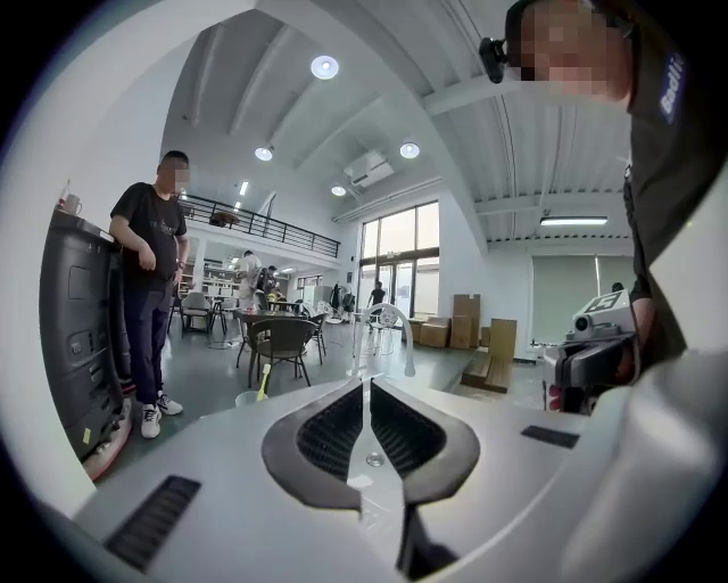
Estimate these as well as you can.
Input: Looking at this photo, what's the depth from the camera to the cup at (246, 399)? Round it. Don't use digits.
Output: thirty-three centimetres
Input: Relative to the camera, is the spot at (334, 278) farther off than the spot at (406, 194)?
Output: yes
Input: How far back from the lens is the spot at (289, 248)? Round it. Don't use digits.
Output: five hundred eighty centimetres
